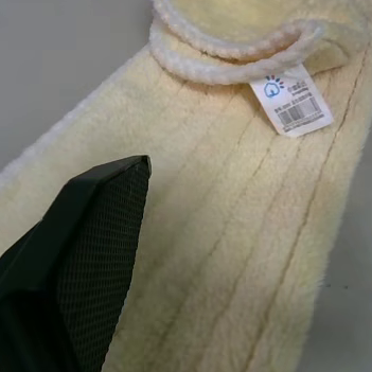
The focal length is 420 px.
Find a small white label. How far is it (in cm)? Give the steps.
Position in the image: (295, 101)
Opposite edges: (277, 76), (309, 132)
Apparent span = √((309 - 277)² + (132 - 76)²) = 64 px
Actual span ≈ 2.7 cm
Depth = focal length × actual span / apparent span = 420 × 2.7 / 64 = 17.7 cm
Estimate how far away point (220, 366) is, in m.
0.115
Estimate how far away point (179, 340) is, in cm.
11.8
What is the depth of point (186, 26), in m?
0.187
